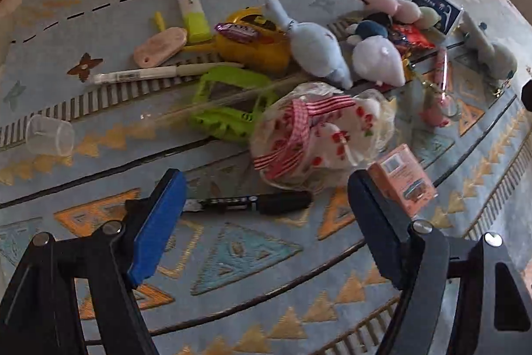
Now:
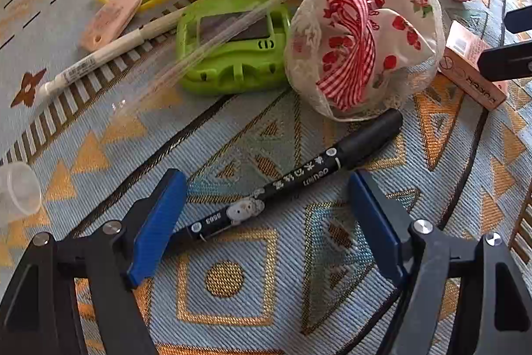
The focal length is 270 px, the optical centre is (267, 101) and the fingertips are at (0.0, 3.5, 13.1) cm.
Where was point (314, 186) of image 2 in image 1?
[236, 213]
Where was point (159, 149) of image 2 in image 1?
[159, 153]
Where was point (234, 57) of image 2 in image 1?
[224, 118]
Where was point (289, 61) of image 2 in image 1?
[253, 135]
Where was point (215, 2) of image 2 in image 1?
[229, 73]
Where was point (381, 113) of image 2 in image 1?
[299, 191]
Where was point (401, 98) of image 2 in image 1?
[323, 185]
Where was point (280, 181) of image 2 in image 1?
[216, 200]
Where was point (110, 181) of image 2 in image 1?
[122, 158]
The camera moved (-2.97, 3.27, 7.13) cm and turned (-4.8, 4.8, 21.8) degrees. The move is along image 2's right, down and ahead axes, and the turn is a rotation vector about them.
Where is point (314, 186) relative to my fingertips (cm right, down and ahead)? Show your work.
In image 1: (236, 213)
Lens distortion: small
With the camera's turn undone = (236, 213) rotated by (4.8, -4.8, -21.8) degrees = (254, 196)
Disparity in x = 254 - 314 = -60 px
Pixels from centre = 254 - 267 = -13 px
Depth = (focal length · move right - pixels from centre · move ahead) / disparity = (270 · (-2.97) - (-13) · 7.13) / (-60) = (-801.9 - (-92.69)) / (-60) = -709.21 / (-60) = 11.8 cm
Right of the camera ≈ 2.2 cm
Down from the camera ≈ 3.9 cm
From the fingertips = (right, down, depth) - fingertips = (2.2, 3.9, 11.8) - (0.0, 3.5, 13.1) = (2.2, 0.4, -1.3) cm
If I closed now, would that point be between the fingertips? maybe
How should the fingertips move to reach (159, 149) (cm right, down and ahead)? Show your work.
In image 1: (159, 153)
Lens distortion: too large to triangulate
Depth ≈ 12.6 cm
Right of the camera ≈ -5.4 cm
Down from the camera ≈ 2.4 cm
From the fingertips = (right, down, depth) - fingertips = (-5.4, 2.4, 12.6) - (0.0, 3.5, 13.1) = (-5.4, -1.1, -0.5) cm
If I closed now, would that point be between the fingertips? no
